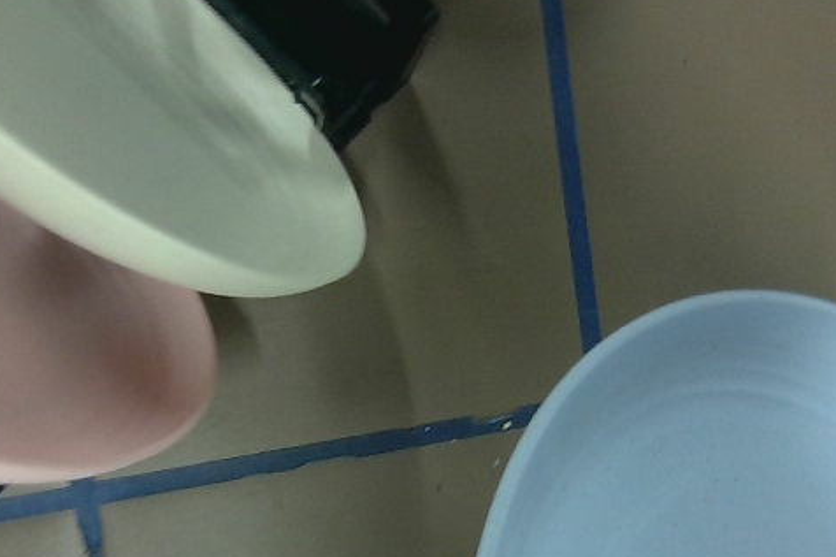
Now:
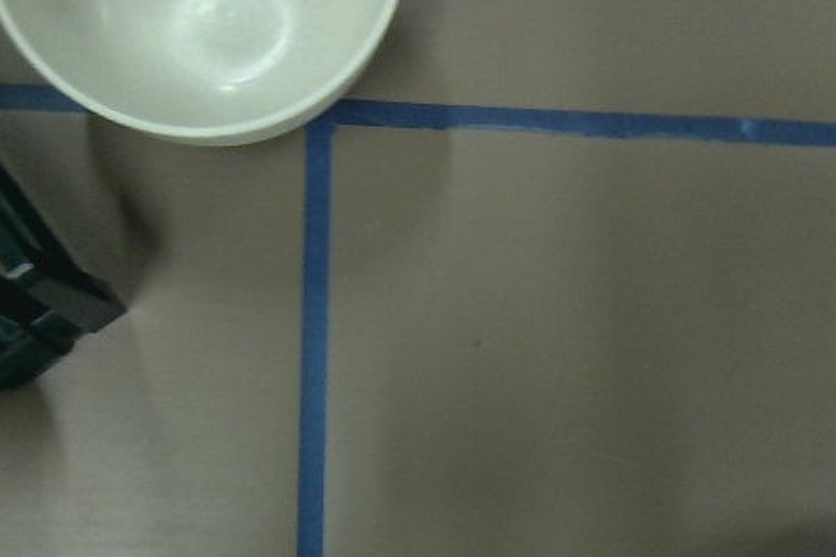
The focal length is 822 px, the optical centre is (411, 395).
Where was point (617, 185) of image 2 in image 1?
out of view
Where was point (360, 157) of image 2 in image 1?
out of view
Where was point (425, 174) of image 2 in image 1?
out of view
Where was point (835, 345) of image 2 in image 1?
out of view
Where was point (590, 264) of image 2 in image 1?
out of view
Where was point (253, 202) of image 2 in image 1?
out of view
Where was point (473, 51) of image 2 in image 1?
out of view
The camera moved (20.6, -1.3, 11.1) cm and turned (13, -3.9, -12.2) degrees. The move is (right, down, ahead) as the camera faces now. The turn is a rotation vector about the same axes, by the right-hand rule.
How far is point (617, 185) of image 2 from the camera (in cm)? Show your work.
In image 1: out of view, so can't triangulate
Depth by eye ~ 32.3 cm
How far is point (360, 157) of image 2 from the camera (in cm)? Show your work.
In image 1: out of view, so can't triangulate
Depth by eye ~ 31.7 cm
